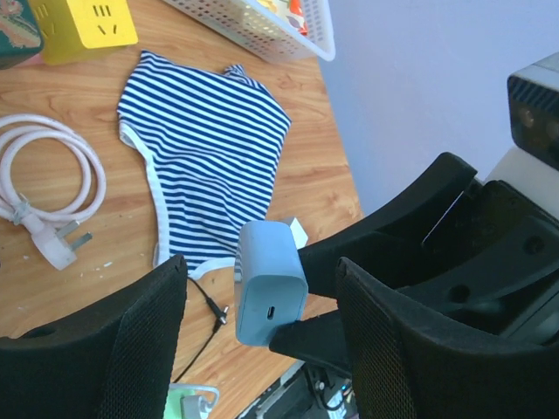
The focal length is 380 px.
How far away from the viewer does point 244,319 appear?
16.0cm

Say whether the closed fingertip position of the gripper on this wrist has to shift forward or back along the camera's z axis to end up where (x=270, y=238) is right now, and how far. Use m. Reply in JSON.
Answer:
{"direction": "forward", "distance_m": 0.024}

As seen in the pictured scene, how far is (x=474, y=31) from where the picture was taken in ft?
2.29

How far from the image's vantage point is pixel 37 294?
293 mm

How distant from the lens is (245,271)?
0.16 meters

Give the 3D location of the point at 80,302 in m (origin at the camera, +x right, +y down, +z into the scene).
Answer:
(-0.174, 0.081, 0.319)

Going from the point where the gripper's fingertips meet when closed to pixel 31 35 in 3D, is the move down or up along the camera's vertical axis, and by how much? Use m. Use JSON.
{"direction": "up", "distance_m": 0.141}

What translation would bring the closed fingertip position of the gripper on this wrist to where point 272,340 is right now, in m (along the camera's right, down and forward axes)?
(0.005, 0.038, 0.017)

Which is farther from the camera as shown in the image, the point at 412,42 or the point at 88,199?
the point at 412,42

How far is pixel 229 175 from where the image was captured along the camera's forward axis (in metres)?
0.49

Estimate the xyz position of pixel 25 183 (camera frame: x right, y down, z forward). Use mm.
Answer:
(-213, -22, 305)

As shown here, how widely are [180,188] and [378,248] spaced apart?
278mm

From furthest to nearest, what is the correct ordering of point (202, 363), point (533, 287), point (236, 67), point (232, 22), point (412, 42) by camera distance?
point (412, 42) → point (236, 67) → point (232, 22) → point (202, 363) → point (533, 287)

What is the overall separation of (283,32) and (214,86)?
0.15m

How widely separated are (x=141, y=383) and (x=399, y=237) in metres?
0.15

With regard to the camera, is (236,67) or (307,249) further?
(236,67)

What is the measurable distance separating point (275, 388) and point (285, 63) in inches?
21.58

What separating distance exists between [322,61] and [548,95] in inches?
29.77

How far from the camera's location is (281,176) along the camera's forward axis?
1.999 ft

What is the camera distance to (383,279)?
219mm

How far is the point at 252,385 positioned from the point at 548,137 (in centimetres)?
41.0

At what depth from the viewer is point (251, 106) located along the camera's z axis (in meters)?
0.49

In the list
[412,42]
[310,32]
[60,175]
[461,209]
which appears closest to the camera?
[461,209]

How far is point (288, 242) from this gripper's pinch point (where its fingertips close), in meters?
0.03

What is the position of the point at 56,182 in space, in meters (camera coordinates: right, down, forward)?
(-0.199, -0.024, 0.325)

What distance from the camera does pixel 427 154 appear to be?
77.6 centimetres

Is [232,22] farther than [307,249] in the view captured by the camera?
Yes
